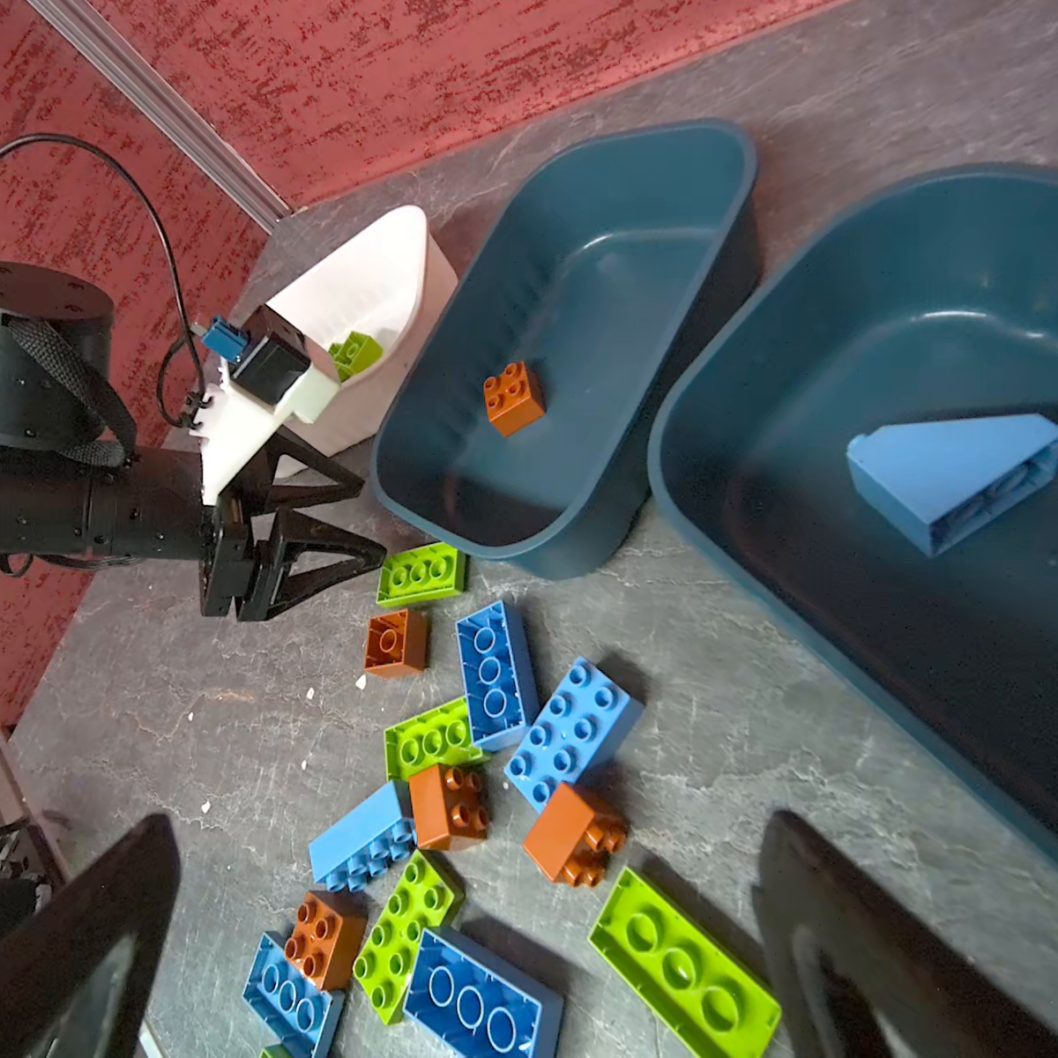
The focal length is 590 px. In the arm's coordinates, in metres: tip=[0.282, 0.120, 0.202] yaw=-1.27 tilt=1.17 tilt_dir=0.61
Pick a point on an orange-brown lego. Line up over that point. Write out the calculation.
Orange-brown lego: pixel (582, 828)
Where the gripper would land: (745, 903)
Offset right in the image ≈ -0.049 m
Offset up in the image ≈ 0.025 m
Image right, in the arm's axes = (cos(yaw), sin(yaw)) = (cos(-1.27), sin(-1.27)) = (0.296, -0.955)
Image up, in the arm's axes = (-sin(yaw), cos(yaw)) = (0.955, 0.296)
Move = offset right × image right + offset up × image up = -0.049 × (0.296, -0.955) + 0.025 × (0.955, 0.296) = (0.009, 0.054) m
Target = tip + move = (0.282, 0.120) + (0.009, 0.054) = (0.291, 0.174) m
Length of the move = √(0.009² + 0.054²) = 0.055 m
Already lined up (within 0.02 m)? 0.055 ≥ 0.02, so no
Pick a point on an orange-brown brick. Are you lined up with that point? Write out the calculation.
Orange-brown brick: pixel (452, 821)
Where the gripper would land: (745, 903)
Offset right in the image ≈ -0.116 m
Offset up in the image ≈ 0.035 m
Image right, in the arm's axes = (cos(yaw), sin(yaw)) = (cos(-1.27), sin(-1.27)) = (0.296, -0.955)
Image up, in the arm's axes = (-sin(yaw), cos(yaw)) = (0.955, 0.296)
Move = offset right × image right + offset up × image up = -0.116 × (0.296, -0.955) + 0.035 × (0.955, 0.296) = (-0.001, 0.121) m
Target = tip + move = (0.282, 0.120) + (-0.001, 0.121) = (0.281, 0.241) m
Length of the move = √((-0.001)² + 0.121²) = 0.121 m
Lined up (within 0.02 m)? 0.121 ≥ 0.02, so no
